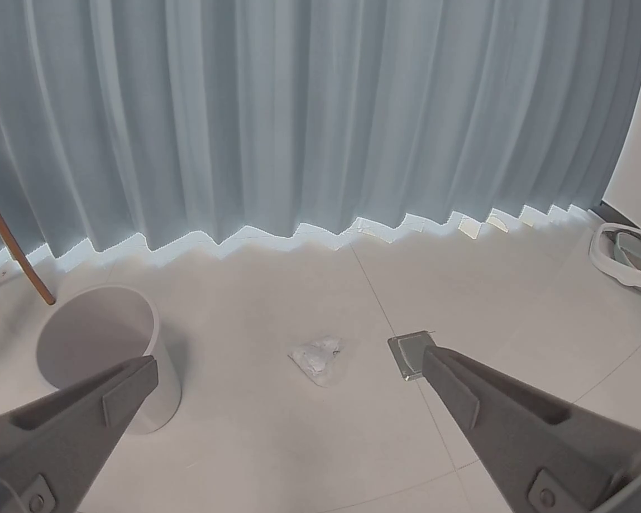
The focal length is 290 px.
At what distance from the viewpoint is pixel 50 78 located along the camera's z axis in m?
0.429

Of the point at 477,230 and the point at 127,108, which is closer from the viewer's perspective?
the point at 127,108

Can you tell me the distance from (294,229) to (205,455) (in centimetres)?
66.1

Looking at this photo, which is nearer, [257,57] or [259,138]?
[257,57]

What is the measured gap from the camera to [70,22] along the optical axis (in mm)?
392

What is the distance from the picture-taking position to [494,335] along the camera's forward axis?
2.236 feet

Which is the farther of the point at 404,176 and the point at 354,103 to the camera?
the point at 404,176

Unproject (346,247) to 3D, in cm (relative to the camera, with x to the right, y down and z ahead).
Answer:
(8.3, -2.8, 92.9)

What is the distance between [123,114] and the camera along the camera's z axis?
1.750ft

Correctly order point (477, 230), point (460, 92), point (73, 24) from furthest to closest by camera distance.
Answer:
point (477, 230) → point (460, 92) → point (73, 24)

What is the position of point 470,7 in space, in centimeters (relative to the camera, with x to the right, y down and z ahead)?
(41.2, -62.6, 54.3)

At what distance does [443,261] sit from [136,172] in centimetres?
93.6

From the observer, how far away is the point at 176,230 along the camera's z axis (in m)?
0.844

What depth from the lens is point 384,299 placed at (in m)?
0.772

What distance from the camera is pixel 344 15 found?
21.34 inches

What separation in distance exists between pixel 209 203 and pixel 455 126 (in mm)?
763

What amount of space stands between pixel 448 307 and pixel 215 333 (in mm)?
598

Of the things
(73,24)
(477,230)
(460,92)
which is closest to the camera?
(73,24)

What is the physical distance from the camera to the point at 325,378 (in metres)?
0.594

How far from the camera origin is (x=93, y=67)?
500mm

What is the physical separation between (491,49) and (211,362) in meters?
1.045

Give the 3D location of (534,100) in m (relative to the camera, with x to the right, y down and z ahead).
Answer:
(0.698, -0.468, 0.724)

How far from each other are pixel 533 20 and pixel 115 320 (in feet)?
4.173
